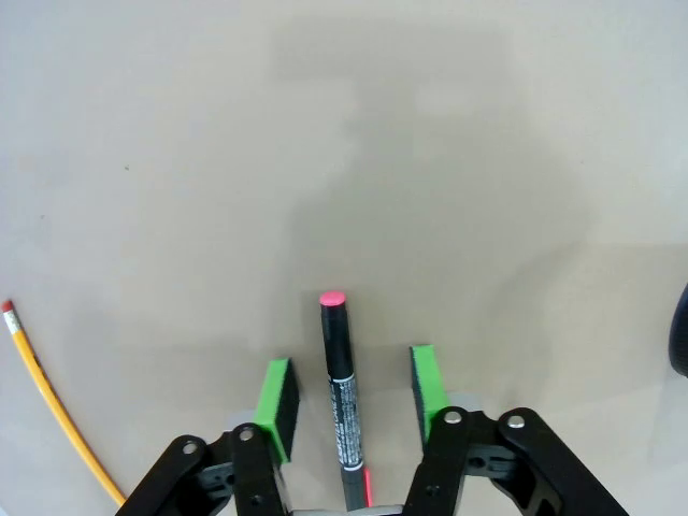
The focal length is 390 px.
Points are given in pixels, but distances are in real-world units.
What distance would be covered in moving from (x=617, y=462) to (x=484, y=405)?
0.123 meters

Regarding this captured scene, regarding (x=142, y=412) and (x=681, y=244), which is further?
(x=142, y=412)

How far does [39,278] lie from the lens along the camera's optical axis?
14.8 cm

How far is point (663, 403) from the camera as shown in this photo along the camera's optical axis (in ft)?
0.531

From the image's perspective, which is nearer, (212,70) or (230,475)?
(230,475)

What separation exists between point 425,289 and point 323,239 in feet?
0.137

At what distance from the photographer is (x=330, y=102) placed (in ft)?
0.394

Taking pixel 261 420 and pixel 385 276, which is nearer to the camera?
pixel 261 420

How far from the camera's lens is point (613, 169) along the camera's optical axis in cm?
12.2

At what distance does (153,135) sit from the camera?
12.5 centimetres

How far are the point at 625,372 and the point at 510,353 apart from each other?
0.236 ft

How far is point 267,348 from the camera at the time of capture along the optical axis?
0.154 m

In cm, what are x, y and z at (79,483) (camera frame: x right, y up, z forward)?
(-19.9, -16.1, 20.8)

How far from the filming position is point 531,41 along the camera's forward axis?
10.8 cm

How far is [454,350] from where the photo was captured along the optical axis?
15.1cm

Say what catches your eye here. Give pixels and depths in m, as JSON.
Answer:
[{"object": "pen", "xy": [342, 407], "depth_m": 0.152}]

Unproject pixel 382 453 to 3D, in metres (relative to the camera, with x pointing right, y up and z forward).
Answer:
(0.017, -0.090, 0.173)

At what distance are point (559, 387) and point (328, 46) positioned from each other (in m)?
0.171
